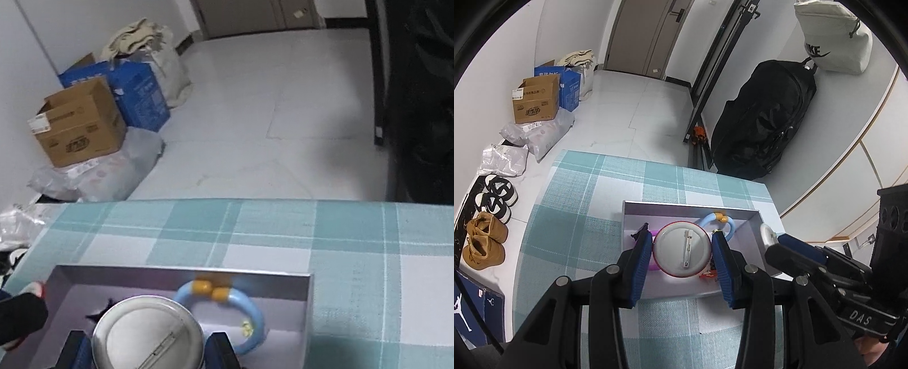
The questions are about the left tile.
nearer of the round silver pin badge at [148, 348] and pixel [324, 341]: The round silver pin badge at [148, 348]
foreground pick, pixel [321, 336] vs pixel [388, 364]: Pixel [388, 364]
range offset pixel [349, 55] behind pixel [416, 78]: 1338 mm
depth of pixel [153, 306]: 125 mm
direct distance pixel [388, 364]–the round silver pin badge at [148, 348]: 157 mm
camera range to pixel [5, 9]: 956 mm
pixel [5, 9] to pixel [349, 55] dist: 1590 mm
